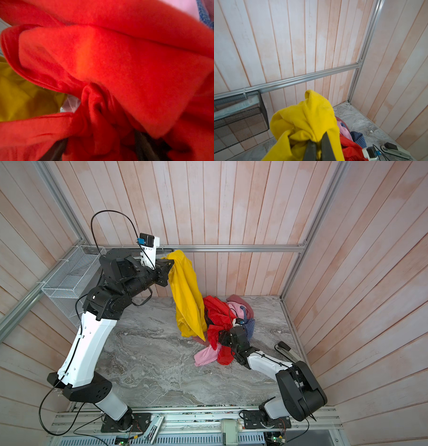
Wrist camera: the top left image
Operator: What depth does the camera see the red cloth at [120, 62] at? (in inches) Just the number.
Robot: 2.3
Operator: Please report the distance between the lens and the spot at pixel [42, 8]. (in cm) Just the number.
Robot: 6.4
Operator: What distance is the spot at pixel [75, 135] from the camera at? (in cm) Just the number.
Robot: 7.8
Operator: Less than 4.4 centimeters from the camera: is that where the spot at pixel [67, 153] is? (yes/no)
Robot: No
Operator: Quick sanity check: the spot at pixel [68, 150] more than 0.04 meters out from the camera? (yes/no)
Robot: Yes
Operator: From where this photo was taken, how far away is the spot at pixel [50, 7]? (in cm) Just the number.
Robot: 6.1
